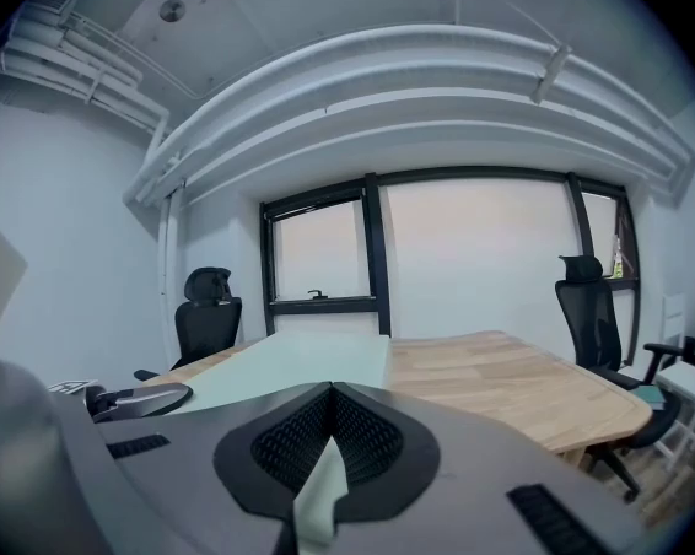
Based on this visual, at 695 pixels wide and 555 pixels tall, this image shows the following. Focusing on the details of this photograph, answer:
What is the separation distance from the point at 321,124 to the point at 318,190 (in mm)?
443

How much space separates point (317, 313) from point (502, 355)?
3.465 feet

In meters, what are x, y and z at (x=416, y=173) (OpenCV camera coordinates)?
(0.455, -0.680, 1.106)

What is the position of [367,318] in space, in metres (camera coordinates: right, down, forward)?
(0.131, 0.262, 1.166)

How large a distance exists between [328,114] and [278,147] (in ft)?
1.306

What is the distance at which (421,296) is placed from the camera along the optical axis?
1.114 m

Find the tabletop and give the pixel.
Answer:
[511,377]

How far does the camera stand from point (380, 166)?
42.73 inches

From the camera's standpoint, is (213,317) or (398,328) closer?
(213,317)

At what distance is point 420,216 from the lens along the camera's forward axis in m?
1.135

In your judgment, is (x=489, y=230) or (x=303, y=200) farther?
(x=303, y=200)

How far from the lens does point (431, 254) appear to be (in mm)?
1110

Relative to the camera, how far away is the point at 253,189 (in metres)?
1.185

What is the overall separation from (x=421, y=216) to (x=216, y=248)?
1.439 metres

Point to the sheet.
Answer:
[302, 357]

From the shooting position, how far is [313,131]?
3.180 feet

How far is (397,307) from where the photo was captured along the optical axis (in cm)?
114.7

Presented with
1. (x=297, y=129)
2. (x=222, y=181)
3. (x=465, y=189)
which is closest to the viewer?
(x=297, y=129)

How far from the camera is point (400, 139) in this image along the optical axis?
0.901 metres
